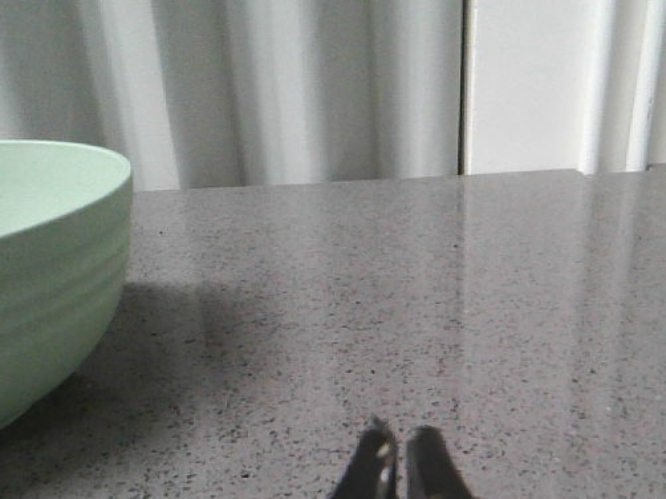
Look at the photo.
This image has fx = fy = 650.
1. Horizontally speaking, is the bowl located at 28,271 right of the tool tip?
Nope
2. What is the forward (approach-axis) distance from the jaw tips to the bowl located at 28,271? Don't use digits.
Eleven centimetres
